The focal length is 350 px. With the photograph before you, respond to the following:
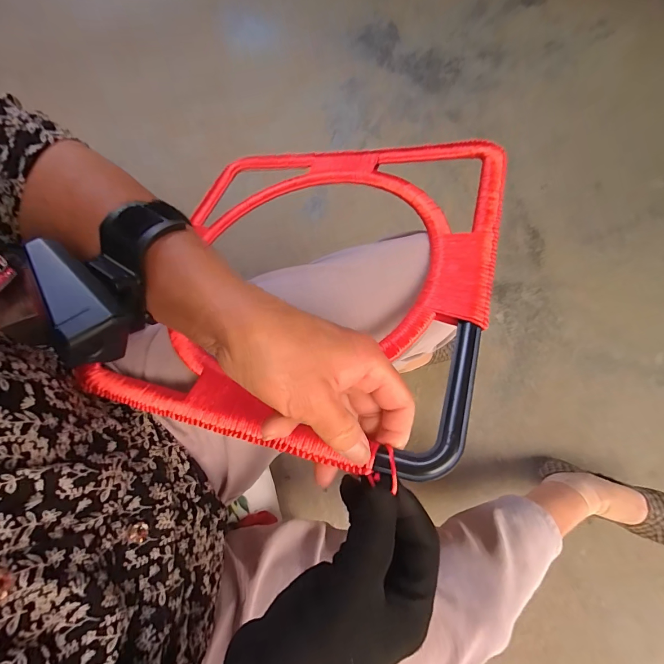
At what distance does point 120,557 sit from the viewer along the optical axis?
0.738 ft

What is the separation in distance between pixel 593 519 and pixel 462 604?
565mm

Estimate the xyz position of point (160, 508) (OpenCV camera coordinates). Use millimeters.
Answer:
(-123, 126, 252)

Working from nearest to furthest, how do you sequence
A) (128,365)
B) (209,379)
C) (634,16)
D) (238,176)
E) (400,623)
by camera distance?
(400,623) → (209,379) → (128,365) → (238,176) → (634,16)

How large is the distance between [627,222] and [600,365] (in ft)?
1.260

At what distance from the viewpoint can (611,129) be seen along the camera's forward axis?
3.137 feet

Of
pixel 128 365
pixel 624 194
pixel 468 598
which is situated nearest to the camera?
pixel 128 365

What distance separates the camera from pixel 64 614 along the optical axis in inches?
7.14

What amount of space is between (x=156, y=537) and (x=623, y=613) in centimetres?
89.6

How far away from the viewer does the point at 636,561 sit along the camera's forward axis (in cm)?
68.7

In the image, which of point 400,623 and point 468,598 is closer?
point 400,623

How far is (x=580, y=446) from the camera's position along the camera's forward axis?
0.730 m

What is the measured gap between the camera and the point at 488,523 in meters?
0.465

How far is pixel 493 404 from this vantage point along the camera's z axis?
775 millimetres

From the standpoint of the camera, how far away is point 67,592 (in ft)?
0.598

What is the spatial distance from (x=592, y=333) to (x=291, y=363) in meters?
0.879

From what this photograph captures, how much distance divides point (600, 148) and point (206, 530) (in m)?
1.222

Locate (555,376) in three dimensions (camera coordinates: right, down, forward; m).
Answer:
(0.497, 0.098, 0.781)

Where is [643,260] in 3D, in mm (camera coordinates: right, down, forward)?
(750, -173, 846)

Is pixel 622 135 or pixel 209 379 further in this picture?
pixel 622 135

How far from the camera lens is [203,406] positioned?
0.885 feet

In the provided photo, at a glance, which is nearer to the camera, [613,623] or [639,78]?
[613,623]

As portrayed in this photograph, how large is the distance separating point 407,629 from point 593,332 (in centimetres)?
84.8
